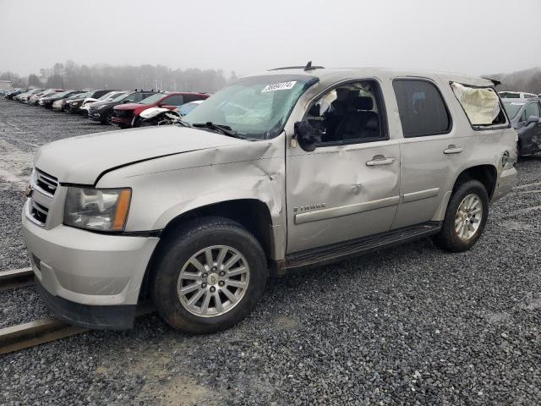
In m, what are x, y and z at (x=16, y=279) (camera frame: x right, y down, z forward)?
(-2.07, 0.62, 3.47)

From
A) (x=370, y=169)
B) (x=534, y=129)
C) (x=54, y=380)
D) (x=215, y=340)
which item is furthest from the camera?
(x=534, y=129)

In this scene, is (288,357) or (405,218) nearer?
(288,357)

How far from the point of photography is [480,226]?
15.1ft

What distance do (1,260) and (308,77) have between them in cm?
331

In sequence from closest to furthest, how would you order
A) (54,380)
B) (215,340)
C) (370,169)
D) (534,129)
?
(54,380)
(215,340)
(370,169)
(534,129)

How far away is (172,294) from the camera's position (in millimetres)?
2725

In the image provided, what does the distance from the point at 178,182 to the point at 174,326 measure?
0.96m

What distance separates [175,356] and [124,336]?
446 mm

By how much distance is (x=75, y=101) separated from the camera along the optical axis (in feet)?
80.4

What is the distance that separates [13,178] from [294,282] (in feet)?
21.7

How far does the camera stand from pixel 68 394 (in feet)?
7.72

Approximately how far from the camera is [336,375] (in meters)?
2.56

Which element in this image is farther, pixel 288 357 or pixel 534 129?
pixel 534 129

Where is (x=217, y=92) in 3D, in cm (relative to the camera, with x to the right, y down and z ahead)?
(-52, -108, 415)

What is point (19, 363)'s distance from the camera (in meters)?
2.59

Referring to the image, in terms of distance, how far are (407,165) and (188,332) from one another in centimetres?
226

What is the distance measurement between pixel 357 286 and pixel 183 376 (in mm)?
1787

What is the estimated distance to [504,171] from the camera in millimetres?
4648

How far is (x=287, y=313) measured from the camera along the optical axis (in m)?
3.27

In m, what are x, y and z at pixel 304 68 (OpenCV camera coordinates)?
(0.30, -1.16, 3.67)

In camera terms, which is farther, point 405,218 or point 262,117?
point 405,218

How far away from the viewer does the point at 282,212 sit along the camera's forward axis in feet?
9.94
